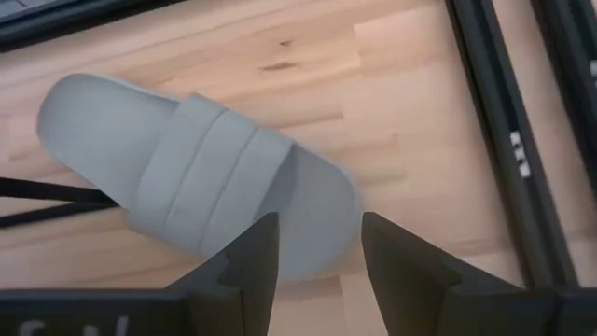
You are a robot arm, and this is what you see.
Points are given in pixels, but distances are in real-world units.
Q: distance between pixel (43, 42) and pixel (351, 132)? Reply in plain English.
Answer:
Pixel (351, 132) lies at a distance from pixel (43, 42) of about 305 mm.
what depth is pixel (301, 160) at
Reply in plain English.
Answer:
From where the picture was taken, pixel (301, 160) is about 217 mm away.
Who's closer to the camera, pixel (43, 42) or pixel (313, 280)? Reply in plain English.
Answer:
Checking pixel (43, 42) against pixel (313, 280), the one with less depth is pixel (313, 280).
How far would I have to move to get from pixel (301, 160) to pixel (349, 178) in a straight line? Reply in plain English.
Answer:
The segment joining pixel (301, 160) and pixel (349, 178) has a length of 37 mm.
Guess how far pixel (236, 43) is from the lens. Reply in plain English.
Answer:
The camera sees pixel (236, 43) at a depth of 252 mm.
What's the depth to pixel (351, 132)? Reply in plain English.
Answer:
Along the camera's viewing axis, pixel (351, 132) is 226 mm out.
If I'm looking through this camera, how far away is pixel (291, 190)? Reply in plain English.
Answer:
Looking through the camera, pixel (291, 190) is about 218 mm away.
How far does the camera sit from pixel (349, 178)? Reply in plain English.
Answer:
Pixel (349, 178) lies at roughly 218 mm from the camera.
